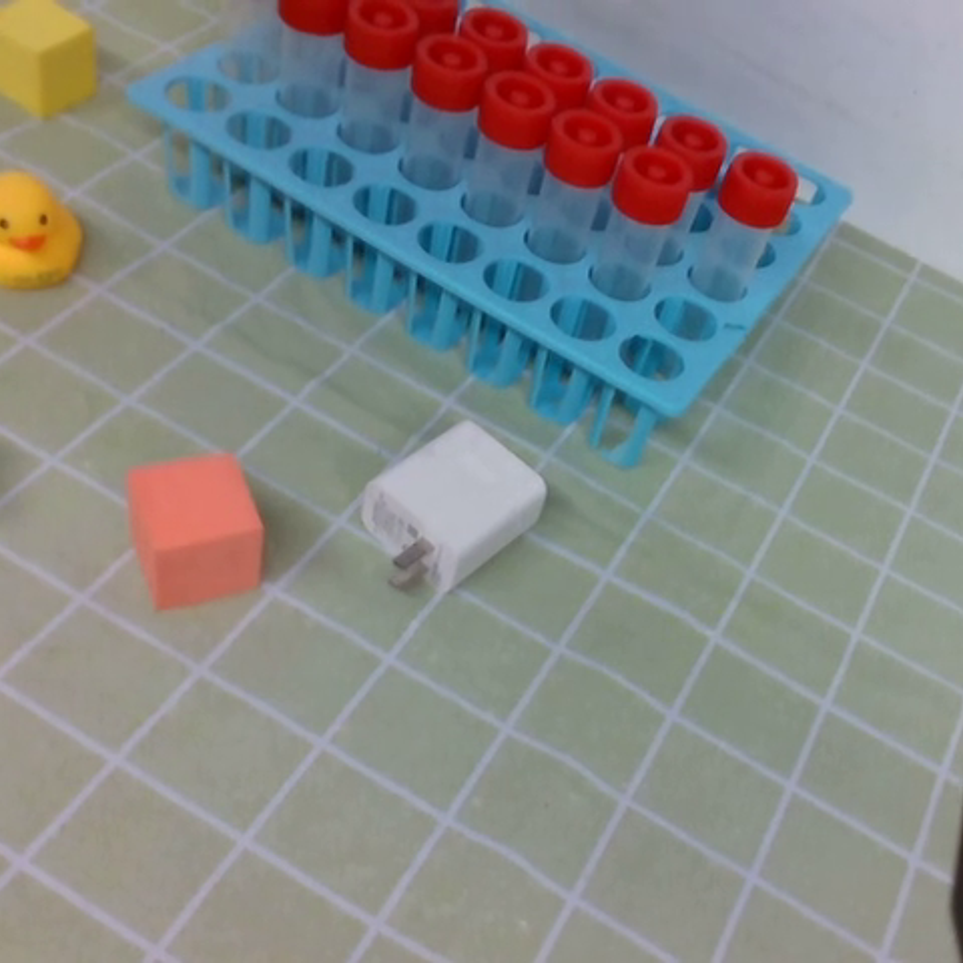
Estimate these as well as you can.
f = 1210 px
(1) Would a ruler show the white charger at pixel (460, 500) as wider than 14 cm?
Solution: No.
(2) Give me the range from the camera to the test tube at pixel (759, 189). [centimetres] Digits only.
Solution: 46.5
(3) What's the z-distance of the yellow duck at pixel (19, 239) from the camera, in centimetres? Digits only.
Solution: 47.1
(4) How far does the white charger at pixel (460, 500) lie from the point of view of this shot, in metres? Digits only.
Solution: 0.434
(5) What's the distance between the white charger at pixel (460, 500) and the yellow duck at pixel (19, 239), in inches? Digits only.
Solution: 8.0
